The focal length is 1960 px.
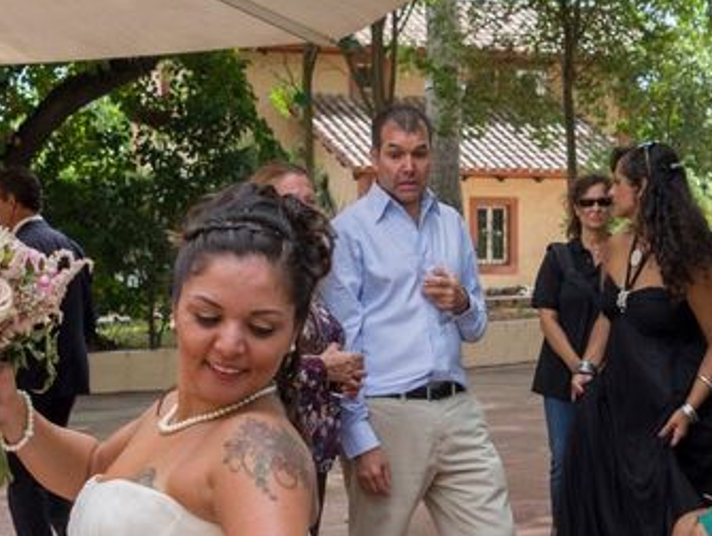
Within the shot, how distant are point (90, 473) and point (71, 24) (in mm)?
5215

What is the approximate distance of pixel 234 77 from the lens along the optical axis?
24365 millimetres

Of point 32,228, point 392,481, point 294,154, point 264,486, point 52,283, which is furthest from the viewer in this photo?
point 294,154

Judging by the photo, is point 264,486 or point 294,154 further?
point 294,154

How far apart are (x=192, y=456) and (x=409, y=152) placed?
393 centimetres

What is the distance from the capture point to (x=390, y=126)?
22.4ft

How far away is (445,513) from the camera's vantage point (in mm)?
6822

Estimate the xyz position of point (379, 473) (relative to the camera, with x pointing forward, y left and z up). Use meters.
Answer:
(6.63, -0.08, -0.69)

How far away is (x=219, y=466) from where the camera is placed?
2.90 meters

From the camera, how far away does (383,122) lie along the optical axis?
270 inches

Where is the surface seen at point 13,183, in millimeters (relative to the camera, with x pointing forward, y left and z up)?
(9198, 1608, 394)

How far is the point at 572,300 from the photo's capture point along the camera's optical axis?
972 cm

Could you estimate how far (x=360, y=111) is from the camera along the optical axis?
135 feet

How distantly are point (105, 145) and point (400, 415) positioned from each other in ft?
59.1

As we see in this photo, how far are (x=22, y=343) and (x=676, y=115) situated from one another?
3797 cm

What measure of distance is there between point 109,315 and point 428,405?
18880 millimetres

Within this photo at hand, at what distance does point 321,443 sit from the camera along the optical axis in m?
6.54

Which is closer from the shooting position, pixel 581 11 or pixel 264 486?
pixel 264 486

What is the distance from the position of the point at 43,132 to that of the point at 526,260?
925 inches

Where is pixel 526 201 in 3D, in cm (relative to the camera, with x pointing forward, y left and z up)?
(4497, -389, 153)

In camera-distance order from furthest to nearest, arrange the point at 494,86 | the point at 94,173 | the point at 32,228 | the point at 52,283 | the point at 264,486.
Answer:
the point at 494,86 → the point at 94,173 → the point at 32,228 → the point at 52,283 → the point at 264,486

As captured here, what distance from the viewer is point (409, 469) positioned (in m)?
6.73

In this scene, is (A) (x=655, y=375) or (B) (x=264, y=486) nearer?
(B) (x=264, y=486)
